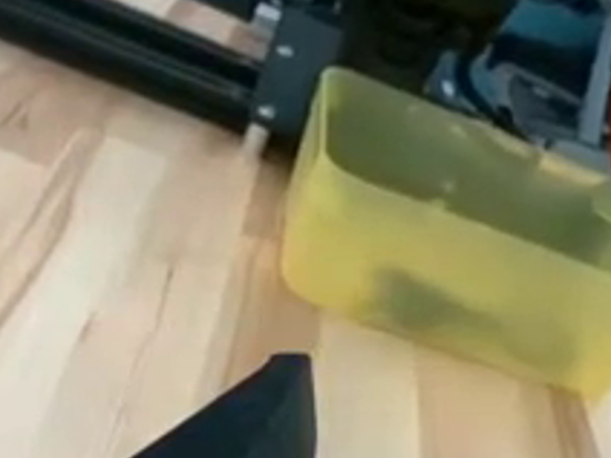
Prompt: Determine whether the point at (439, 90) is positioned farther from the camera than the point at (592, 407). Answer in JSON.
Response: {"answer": true}

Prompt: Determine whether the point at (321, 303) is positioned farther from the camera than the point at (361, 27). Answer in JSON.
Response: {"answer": false}

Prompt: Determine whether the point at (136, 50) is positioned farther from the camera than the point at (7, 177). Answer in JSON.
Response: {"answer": true}

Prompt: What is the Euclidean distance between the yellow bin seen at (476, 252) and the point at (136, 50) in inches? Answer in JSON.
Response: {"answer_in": 9}

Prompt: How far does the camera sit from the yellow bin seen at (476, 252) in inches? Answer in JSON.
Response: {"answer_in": 15}

